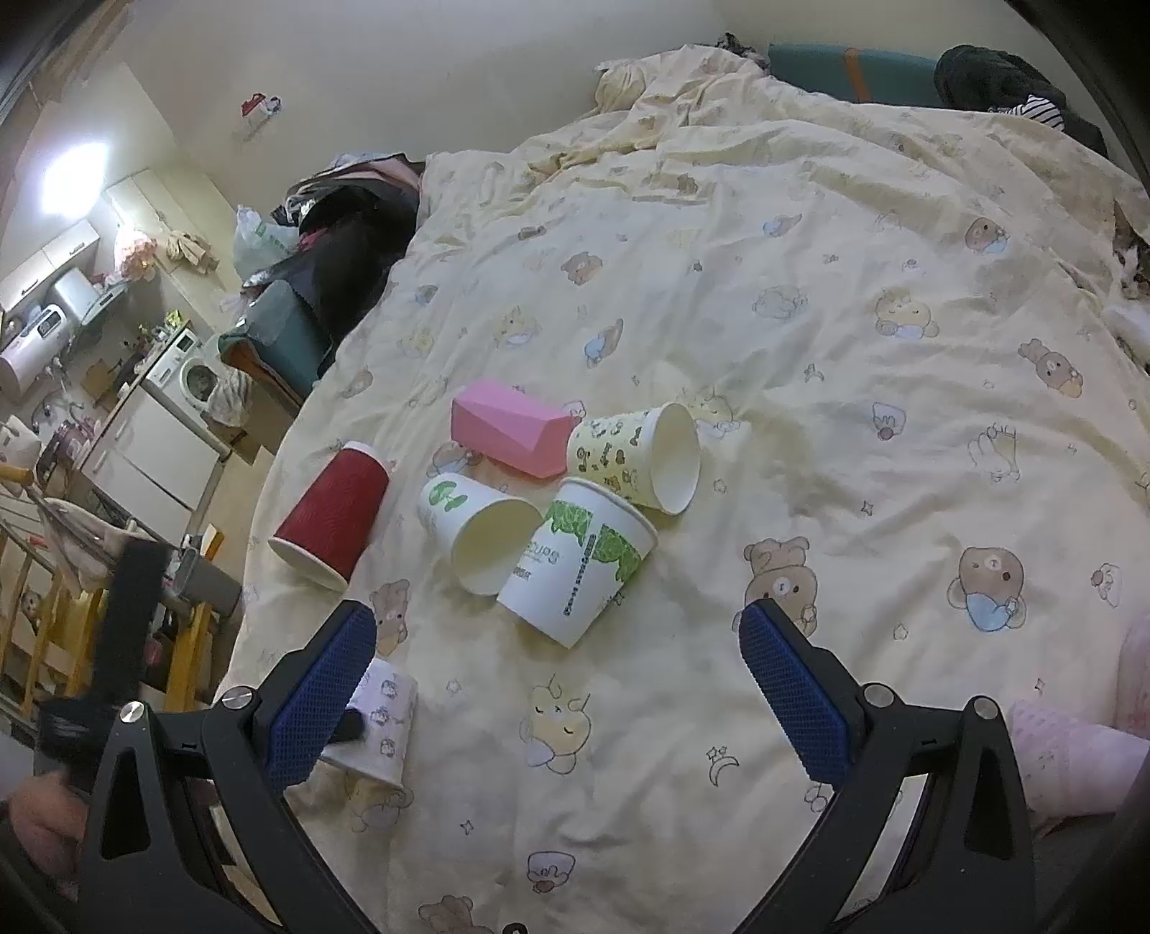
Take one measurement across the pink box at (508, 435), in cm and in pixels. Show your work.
Actual size ≈ 5.6 cm
Edges: (498, 462), (526, 395)
Size in pixels = √((526 − 498)² + (462 − 395)²) = 73 px
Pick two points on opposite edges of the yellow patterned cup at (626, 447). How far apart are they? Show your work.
Actual size ≈ 8.9 cm
Edges: (571, 433), (700, 467)
Size in pixels = √((700 − 571)² + (467 − 433)²) = 133 px
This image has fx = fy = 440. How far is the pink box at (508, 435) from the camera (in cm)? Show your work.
Distance = focal length × actual size ÷ size in pixels = 440 × 5.6 ÷ 73 = 33.8 cm
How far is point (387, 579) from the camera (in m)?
0.348
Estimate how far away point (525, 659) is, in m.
0.251
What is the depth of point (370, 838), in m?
0.193
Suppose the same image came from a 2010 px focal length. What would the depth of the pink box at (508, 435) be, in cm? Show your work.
Distance = focal length × actual size ÷ size in pixels = 2010 × 5.6 ÷ 73 = 154.2 cm
